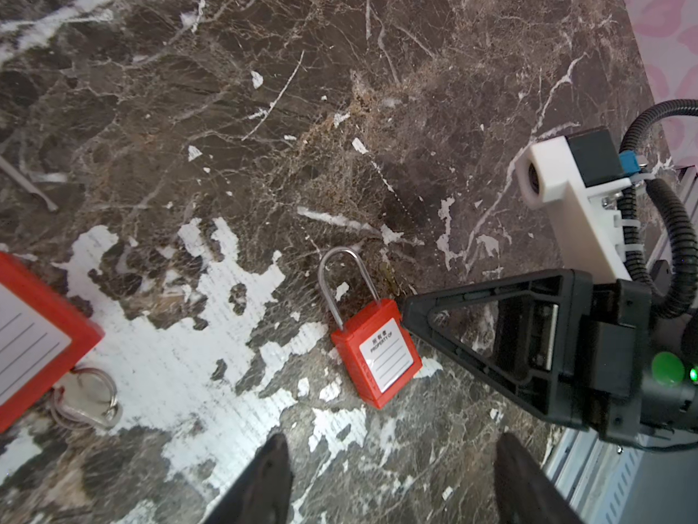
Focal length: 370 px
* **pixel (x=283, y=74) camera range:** 212 mm
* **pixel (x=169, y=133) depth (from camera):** 185 mm
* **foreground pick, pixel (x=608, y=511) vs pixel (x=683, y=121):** Pixel (x=608, y=511)
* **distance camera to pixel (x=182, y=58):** 189 mm
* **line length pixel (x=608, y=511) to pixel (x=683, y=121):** 532 mm
